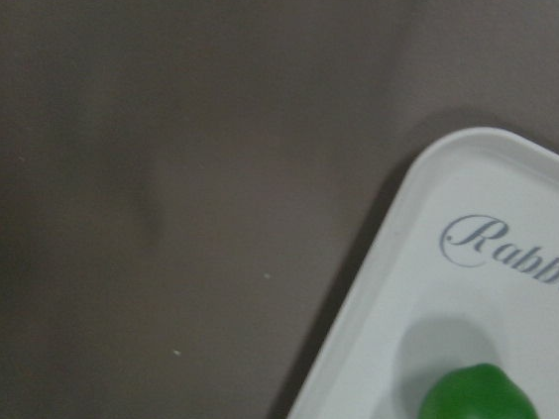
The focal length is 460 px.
point [528, 21] depth value (millimetres): 203
depth reading for point [29, 50] (millimetres): 219
distance from camera to point [381, 163] (millimetres): 217
